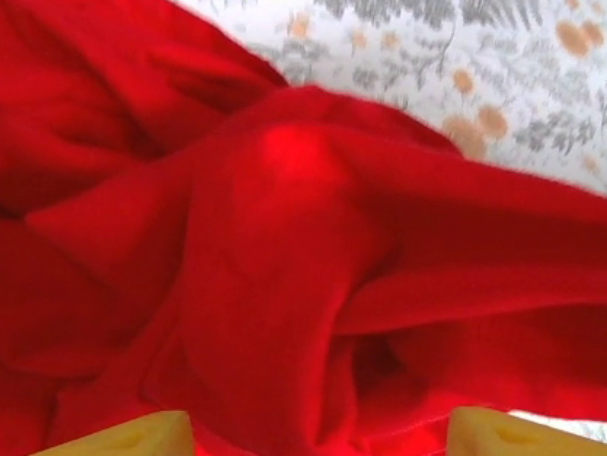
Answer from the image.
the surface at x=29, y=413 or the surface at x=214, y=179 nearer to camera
the surface at x=214, y=179
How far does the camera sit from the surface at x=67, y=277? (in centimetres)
23.1 centimetres
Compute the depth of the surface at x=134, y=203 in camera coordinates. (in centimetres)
20.3 centimetres
